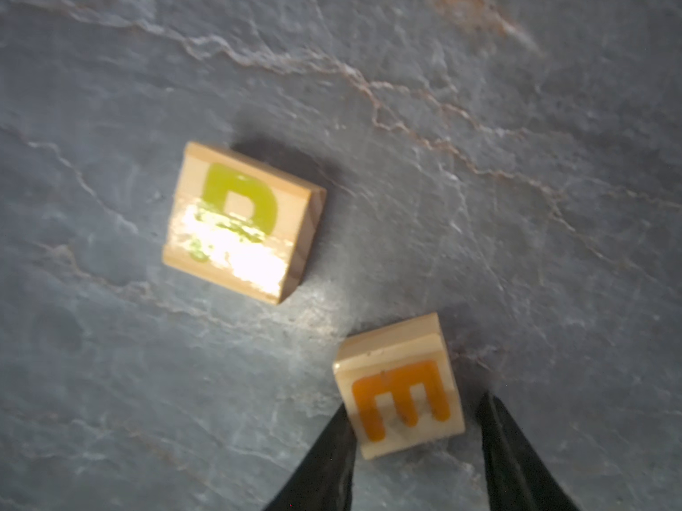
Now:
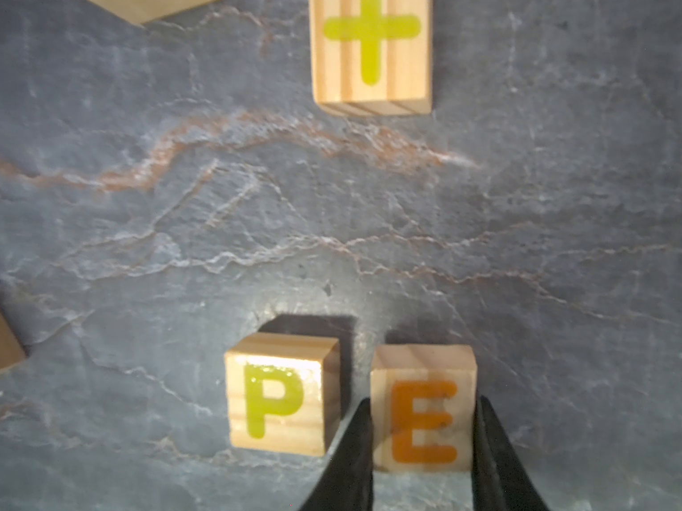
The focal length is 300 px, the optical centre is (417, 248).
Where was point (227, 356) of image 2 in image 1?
[189, 148]
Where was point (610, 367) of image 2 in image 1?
[591, 310]
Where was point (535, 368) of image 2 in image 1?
[523, 290]
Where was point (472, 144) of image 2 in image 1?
[543, 25]
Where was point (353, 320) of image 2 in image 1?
[349, 175]
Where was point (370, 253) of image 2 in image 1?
[394, 105]
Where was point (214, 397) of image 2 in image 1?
[146, 213]
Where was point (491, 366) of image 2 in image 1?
[481, 274]
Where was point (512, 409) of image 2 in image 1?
[486, 325]
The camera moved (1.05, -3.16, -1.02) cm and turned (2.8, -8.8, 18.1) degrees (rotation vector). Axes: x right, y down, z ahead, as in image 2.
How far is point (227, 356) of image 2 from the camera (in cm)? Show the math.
Same point in image 1: (189, 148)
Lens distortion: small, but non-square pixels can throw off triangulation
Depth ≈ 8.7 cm
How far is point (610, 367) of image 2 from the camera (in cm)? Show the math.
Same point in image 1: (591, 310)
Lens distortion: small, but non-square pixels can throw off triangulation
Depth ≈ 9.1 cm
